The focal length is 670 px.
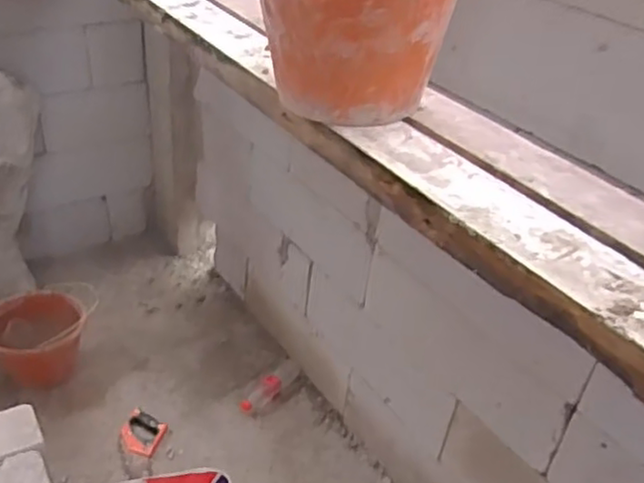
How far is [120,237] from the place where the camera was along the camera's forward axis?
101.33 inches

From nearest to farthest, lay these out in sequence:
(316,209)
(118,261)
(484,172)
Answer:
(484,172), (316,209), (118,261)

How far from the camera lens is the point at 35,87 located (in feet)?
6.972

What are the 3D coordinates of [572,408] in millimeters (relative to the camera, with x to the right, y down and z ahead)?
(448, 301, 1194)

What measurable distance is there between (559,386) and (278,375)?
1.001 m

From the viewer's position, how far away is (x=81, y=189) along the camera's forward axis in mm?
2423

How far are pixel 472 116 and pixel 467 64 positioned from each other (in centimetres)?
36.9

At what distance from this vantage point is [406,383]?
1.617 m

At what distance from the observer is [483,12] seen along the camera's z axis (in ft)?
3.806

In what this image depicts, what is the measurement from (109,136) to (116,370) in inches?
34.24

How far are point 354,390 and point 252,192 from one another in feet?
2.249

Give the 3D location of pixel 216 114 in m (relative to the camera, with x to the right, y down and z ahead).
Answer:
(-0.338, -0.394, 2.176)

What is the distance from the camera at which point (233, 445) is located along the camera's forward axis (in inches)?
72.22

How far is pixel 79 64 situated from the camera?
2.194 metres

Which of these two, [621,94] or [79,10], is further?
[79,10]

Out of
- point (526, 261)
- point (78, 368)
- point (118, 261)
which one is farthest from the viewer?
point (118, 261)

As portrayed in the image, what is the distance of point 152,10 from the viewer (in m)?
1.236

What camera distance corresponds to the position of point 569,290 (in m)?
0.596

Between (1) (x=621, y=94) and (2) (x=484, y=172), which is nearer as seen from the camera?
(2) (x=484, y=172)

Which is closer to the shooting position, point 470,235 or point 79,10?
point 470,235

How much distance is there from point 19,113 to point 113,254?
27.30 inches

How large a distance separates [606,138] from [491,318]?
16.83 inches

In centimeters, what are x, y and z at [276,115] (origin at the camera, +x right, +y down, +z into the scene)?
(-6.4, -16.9, 94.4)
